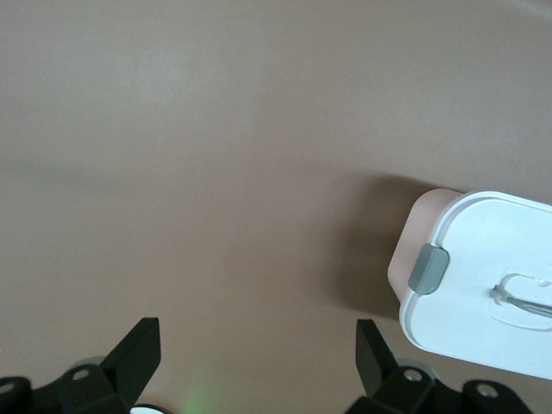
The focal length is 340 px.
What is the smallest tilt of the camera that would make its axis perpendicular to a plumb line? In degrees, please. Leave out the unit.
76
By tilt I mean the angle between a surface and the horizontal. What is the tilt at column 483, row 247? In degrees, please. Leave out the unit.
4
